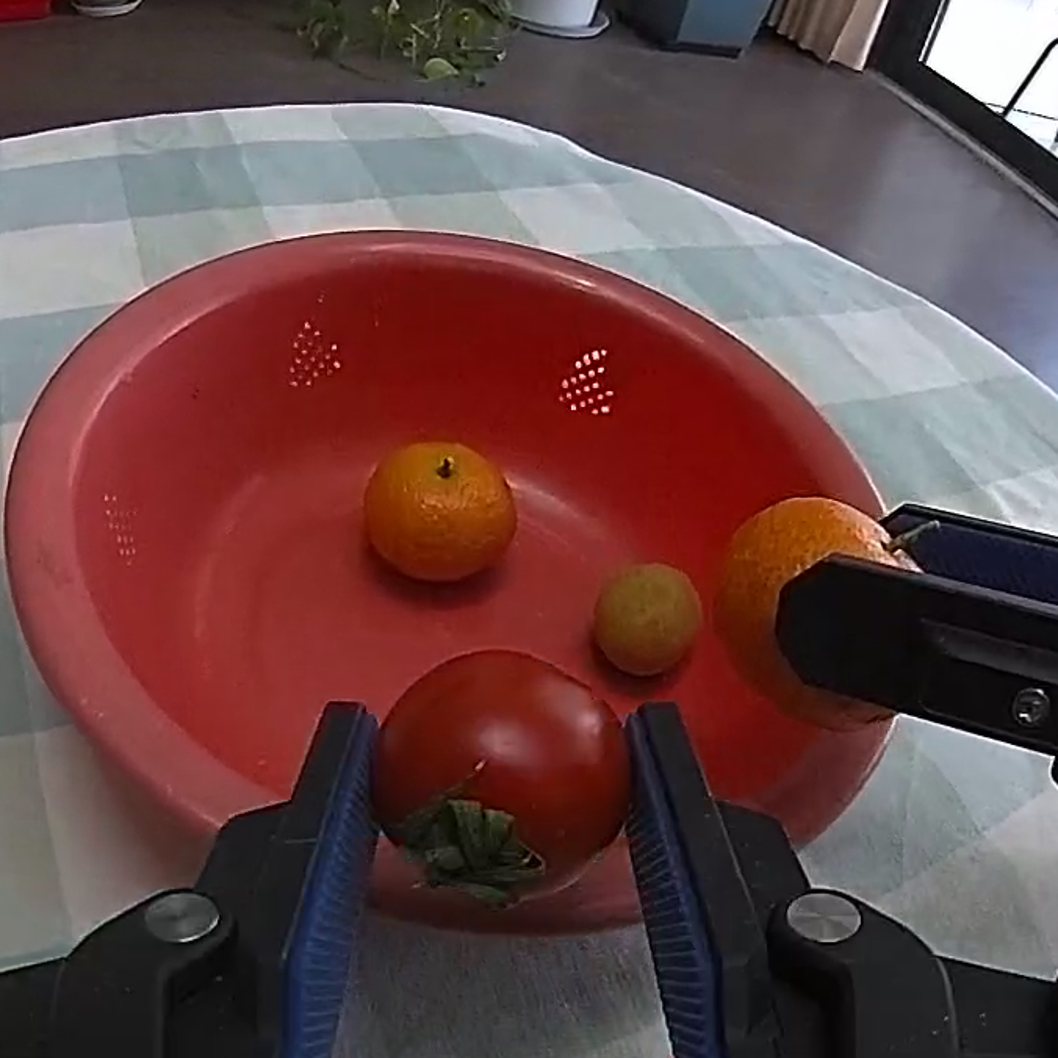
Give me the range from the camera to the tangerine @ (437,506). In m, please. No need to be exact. ~0.23m
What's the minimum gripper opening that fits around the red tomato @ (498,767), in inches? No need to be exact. ~1in
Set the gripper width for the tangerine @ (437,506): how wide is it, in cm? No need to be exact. ~4cm
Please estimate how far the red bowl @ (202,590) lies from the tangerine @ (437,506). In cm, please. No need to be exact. ~6cm
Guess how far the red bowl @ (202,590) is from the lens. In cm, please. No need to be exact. ~23cm
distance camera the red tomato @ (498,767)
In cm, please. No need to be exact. ~10cm
